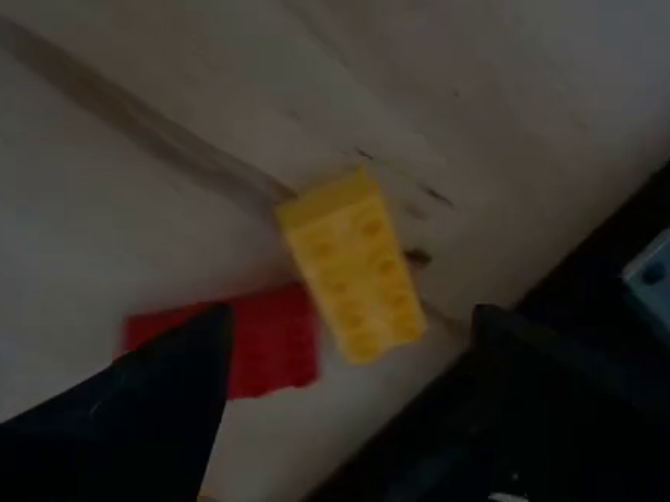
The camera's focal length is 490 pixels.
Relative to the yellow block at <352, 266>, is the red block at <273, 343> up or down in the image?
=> Down.
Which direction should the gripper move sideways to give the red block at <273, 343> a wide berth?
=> Right.
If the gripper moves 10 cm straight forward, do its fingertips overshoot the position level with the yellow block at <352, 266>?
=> Yes.
